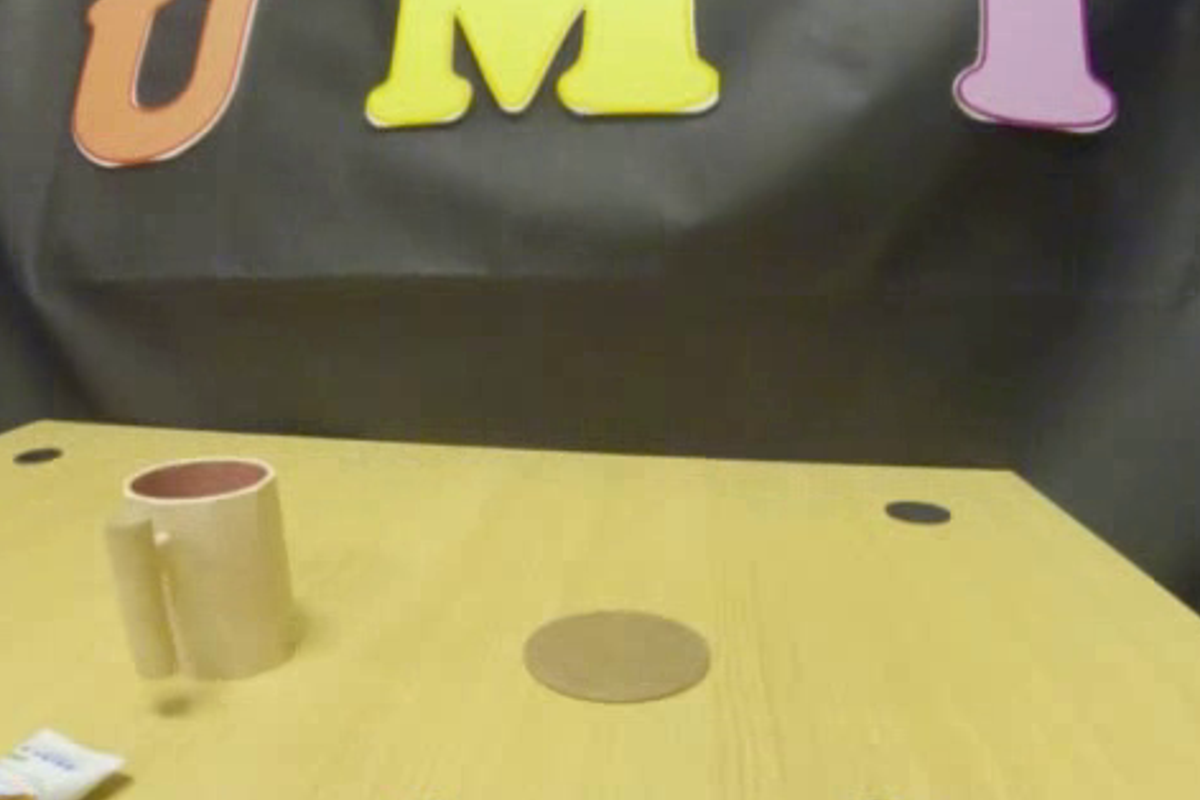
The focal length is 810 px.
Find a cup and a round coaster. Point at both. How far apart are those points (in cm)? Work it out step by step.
Cup: pixel (194, 531), depth ≈ 31.4 cm
Round coaster: pixel (615, 658), depth ≈ 38.8 cm
Gap across the image ≈ 19.7 cm
Depth gap = 38.8 − 31.4 = 7.4 cm
Total distance = √(gap across the image² + depth gap²) = √(19.7² + 7.4²) = 21.0 cm
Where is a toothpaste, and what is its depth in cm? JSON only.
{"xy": [47, 773], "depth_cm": 22.1}
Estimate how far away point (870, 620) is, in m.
0.435
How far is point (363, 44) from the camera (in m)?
0.692
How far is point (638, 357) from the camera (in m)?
0.731
